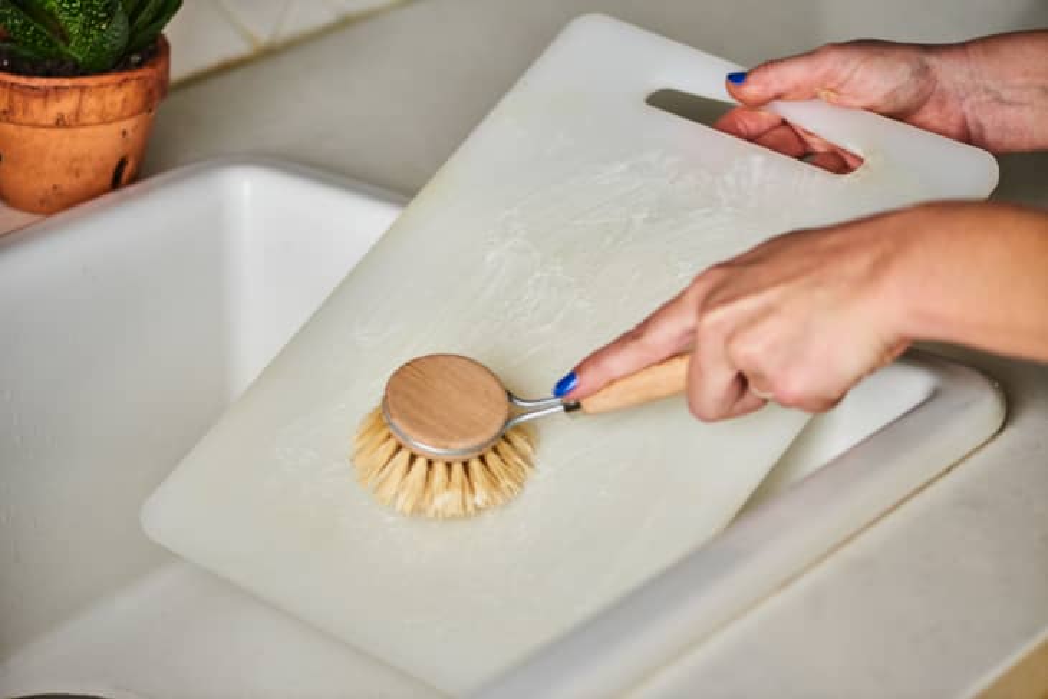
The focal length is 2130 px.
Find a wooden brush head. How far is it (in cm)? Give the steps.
Location: (445, 406)
Edges: (384, 398), (508, 415)
Size in the image = √((508 − 384)² + (415 − 398)²) = 125 px
Actual size ≈ 4.9 cm
Distance from the camera = focal length × actual size / size in the image = 2130 × 4.9 / 125 = 83.5 cm
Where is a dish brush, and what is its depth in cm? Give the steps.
Location: (473, 432)
Edges: (355, 464), (685, 375)
Size in the image = √((685 − 355)² + (464 − 375)²) = 342 px
Actual size ≈ 13.4 cm
Distance from the camera = focal length × actual size / size in the image = 2130 × 13.4 / 342 = 83.5 cm
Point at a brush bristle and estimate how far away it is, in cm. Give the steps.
Location: (440, 477)
Edges: (353, 464), (527, 478)
Size in the image = √((527 − 353)² + (478 − 464)²) = 175 px
Actual size ≈ 6.8 cm
Distance from the camera = focal length × actual size / size in the image = 2130 × 6.8 / 175 = 82.8 cm
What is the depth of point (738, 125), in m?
0.953
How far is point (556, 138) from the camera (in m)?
0.933
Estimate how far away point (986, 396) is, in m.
0.838
